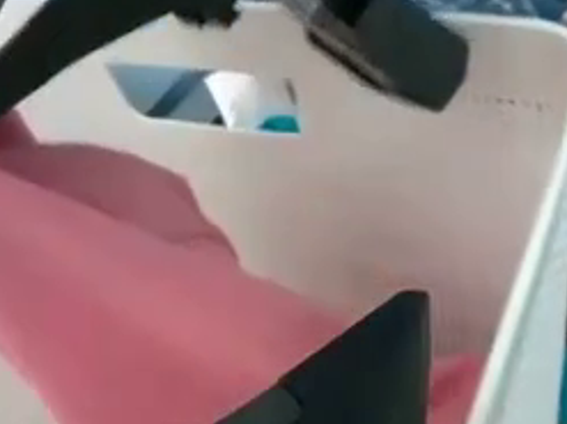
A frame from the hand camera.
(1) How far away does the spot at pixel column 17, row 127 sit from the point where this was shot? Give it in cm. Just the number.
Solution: 20
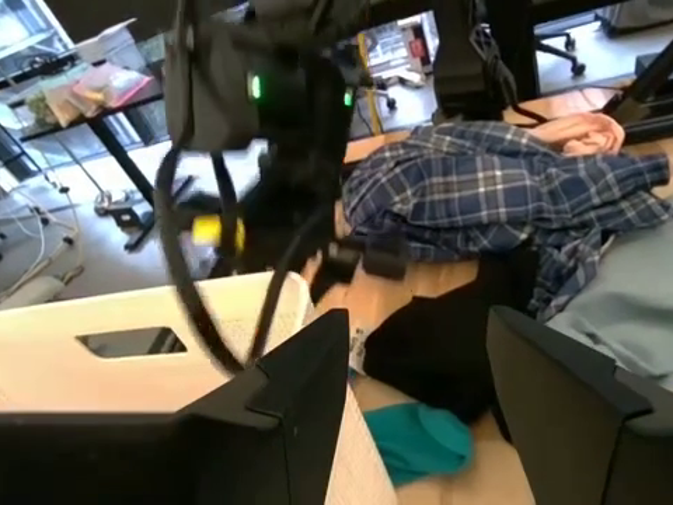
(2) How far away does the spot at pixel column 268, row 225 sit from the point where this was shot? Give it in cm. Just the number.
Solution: 31
